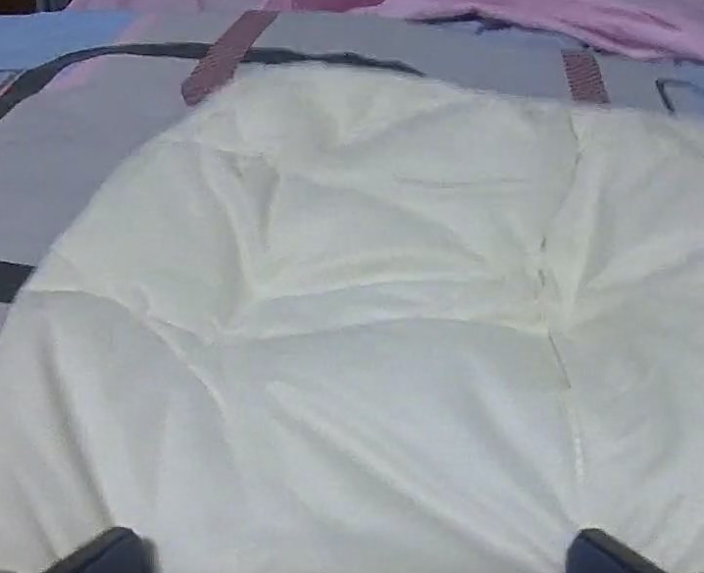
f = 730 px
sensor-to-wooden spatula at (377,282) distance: not found
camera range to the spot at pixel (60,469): 6.5 inches
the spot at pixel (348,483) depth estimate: 6.3 inches
